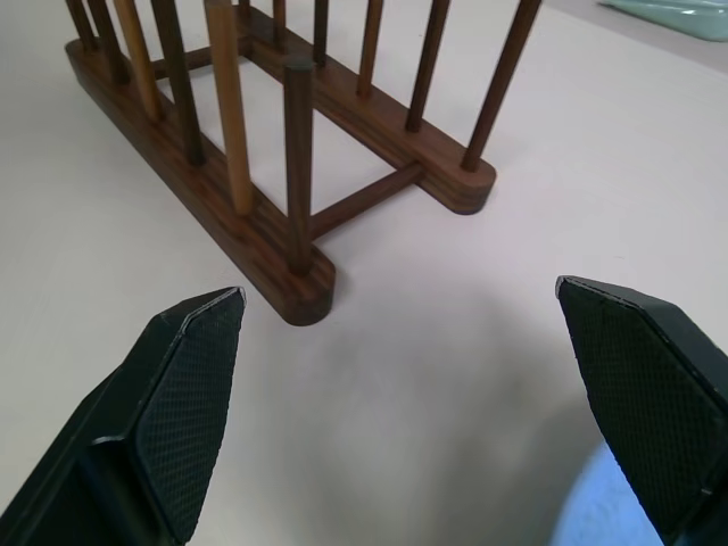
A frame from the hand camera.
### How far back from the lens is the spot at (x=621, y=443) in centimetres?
Approximately 7.9 centimetres.

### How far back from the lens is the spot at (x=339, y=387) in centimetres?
Approximately 15.1 centimetres.

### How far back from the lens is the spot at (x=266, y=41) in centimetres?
Approximately 27.1 centimetres.

